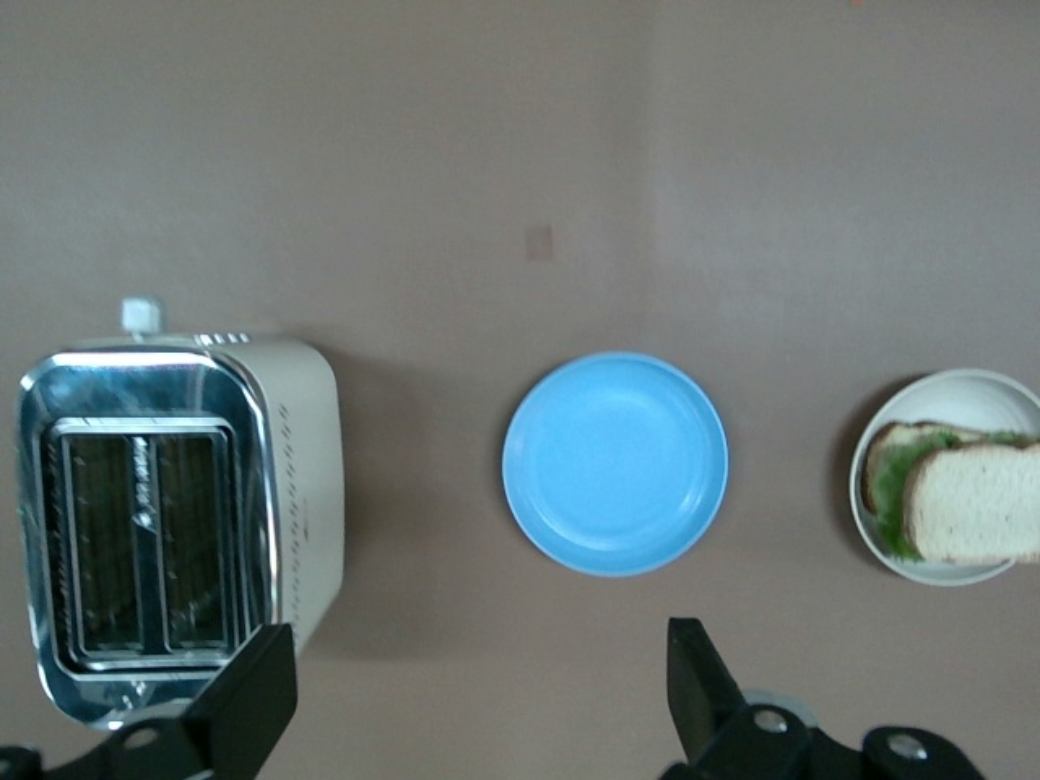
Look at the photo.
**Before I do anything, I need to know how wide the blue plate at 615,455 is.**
Best guess: 7.8 in.

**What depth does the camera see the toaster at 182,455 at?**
Maybe 15.3 in.

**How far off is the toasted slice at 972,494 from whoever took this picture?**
It's roughly 21.0 in from the lens.

